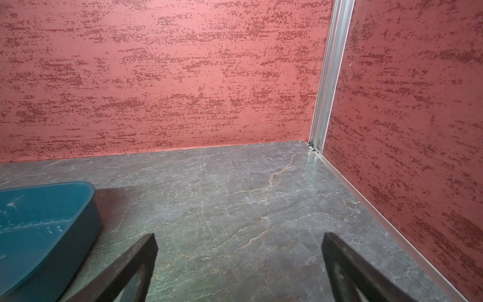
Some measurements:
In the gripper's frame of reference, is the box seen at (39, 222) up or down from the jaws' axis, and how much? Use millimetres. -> down by 139
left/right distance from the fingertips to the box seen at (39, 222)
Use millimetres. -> left by 330
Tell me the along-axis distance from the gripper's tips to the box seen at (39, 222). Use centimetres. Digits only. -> 13
